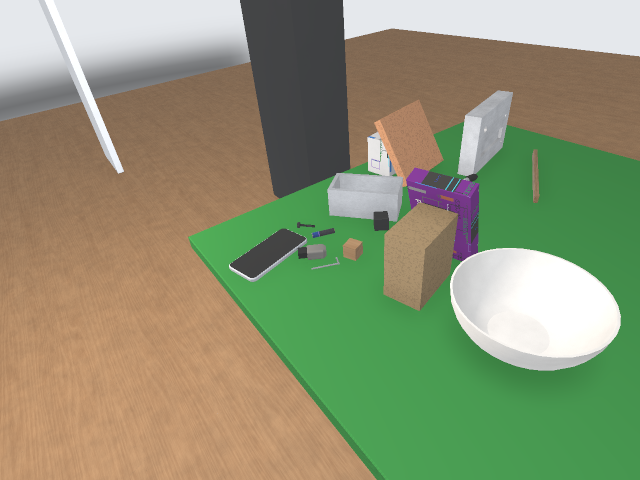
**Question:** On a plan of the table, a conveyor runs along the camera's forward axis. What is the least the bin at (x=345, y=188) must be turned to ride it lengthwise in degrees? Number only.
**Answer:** 69

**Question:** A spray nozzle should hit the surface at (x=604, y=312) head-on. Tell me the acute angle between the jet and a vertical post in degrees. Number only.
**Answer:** 73

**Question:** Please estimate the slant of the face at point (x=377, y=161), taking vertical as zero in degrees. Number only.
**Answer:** 0

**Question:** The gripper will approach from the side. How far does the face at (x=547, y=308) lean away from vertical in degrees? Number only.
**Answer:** 51

